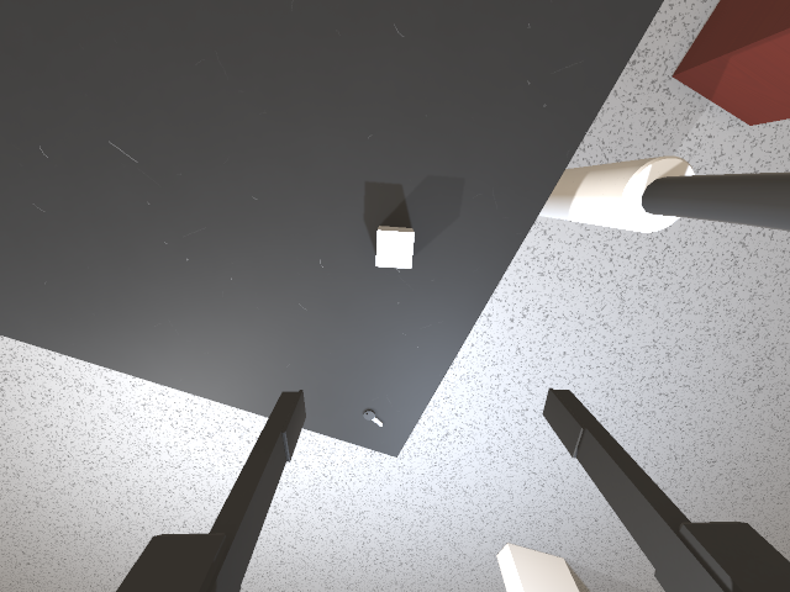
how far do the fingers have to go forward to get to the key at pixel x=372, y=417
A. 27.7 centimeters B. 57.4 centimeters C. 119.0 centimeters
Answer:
A
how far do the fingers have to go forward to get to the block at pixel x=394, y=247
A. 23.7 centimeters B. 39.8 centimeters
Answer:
A
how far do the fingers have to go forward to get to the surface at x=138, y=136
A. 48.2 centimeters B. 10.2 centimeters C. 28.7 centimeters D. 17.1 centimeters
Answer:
C
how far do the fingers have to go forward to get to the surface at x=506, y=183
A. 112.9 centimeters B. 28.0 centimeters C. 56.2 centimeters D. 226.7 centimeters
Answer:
B
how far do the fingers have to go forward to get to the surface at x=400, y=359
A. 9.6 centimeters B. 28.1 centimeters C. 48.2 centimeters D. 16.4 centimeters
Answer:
B
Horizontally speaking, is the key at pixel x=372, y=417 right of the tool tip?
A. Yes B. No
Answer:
B
